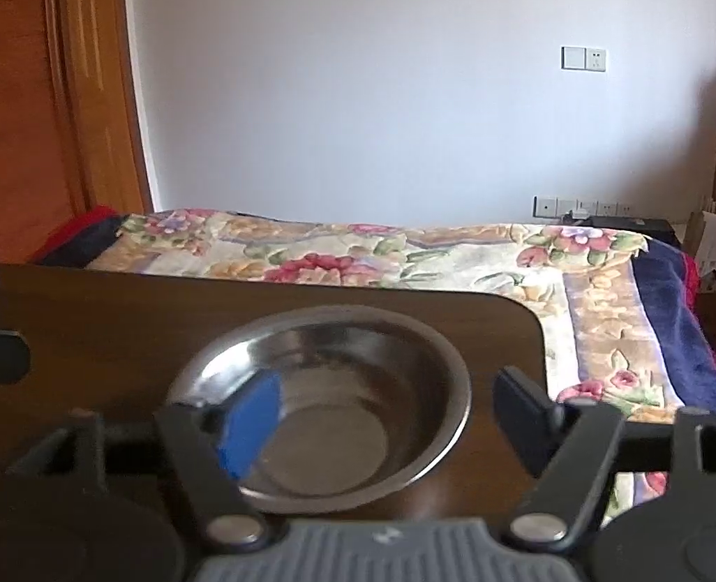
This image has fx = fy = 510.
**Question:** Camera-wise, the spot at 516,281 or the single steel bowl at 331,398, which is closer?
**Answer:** single steel bowl at 331,398

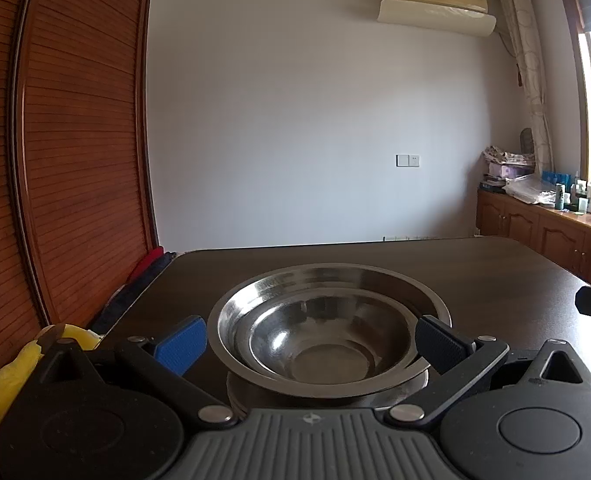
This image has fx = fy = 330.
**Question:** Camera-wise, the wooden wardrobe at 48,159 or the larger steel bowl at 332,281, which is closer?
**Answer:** larger steel bowl

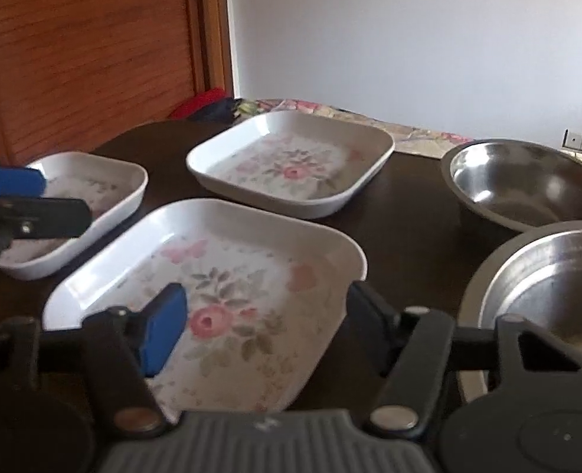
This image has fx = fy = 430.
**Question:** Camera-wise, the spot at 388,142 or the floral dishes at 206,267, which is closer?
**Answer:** floral dishes at 206,267

